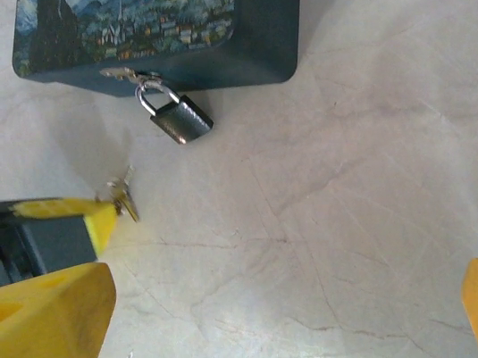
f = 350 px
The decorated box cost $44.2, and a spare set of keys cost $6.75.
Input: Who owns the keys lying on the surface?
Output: I can't tell from the photo who owns the keys.
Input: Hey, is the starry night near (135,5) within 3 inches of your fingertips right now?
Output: no
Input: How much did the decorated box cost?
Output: $44.2
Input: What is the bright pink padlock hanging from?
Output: The padlock is silver-grey, hanging from the box's latch.
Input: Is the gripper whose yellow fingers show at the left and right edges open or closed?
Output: The gripper is open.
